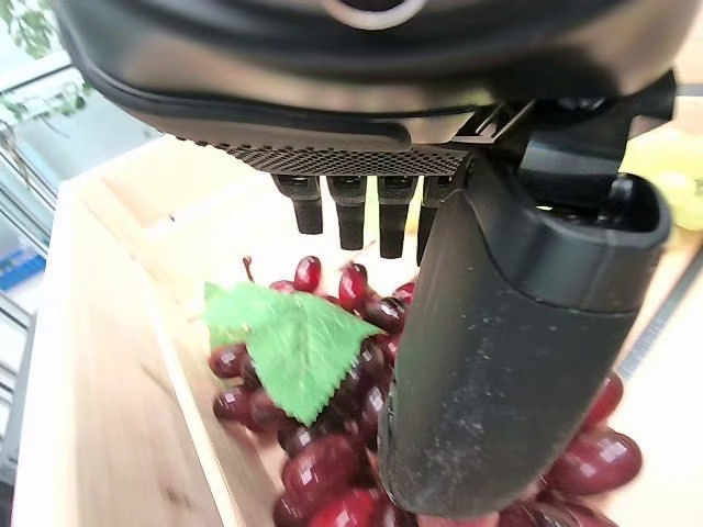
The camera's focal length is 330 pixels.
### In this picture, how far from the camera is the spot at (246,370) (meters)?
Approx. 0.170 meters

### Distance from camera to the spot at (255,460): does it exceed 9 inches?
No

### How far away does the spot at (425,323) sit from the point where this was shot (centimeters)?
Approx. 7.4 centimeters

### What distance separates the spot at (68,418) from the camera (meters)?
Approx. 0.110 meters

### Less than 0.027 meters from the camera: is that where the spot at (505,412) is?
No

